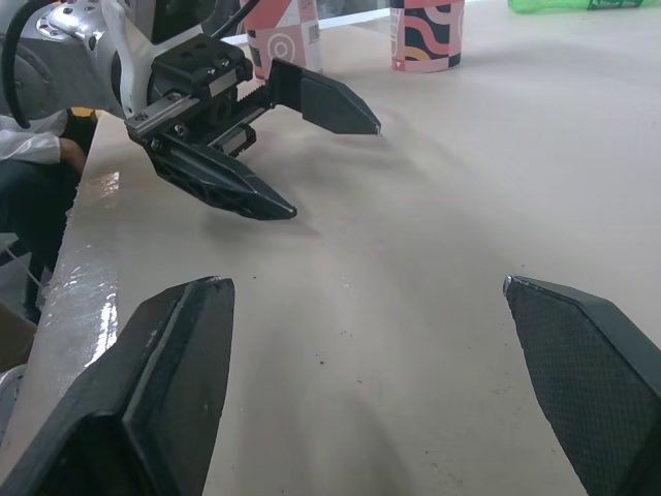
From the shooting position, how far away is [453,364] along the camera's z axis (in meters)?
0.126

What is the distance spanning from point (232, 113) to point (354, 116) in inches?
2.78

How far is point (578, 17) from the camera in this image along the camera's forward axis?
49.9 cm

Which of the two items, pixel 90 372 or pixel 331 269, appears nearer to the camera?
pixel 90 372

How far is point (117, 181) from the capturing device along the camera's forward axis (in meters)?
0.256

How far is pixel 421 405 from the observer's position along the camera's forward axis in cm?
11.7

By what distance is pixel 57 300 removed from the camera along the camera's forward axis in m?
0.171

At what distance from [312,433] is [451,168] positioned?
159mm

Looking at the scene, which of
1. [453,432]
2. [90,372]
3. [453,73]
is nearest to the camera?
[90,372]

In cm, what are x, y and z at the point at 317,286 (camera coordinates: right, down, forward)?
(-0.6, 1.4, 16.0)

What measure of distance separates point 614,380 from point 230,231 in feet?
0.541

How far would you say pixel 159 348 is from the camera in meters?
0.063

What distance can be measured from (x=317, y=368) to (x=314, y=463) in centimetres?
3.0

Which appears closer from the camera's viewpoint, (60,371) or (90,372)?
(90,372)

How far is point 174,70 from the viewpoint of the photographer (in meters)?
0.194

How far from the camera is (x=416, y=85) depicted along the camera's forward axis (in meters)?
0.343

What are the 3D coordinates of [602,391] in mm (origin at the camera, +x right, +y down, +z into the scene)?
(46, 24, 67)

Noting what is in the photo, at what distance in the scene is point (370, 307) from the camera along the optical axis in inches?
5.84

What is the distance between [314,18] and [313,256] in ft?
0.961

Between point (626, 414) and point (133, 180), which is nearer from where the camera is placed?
point (626, 414)

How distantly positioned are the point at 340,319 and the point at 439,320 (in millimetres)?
35

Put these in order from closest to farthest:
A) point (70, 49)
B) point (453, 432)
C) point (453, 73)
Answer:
point (453, 432), point (70, 49), point (453, 73)

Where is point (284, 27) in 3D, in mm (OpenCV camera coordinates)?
(-42, -199, 358)
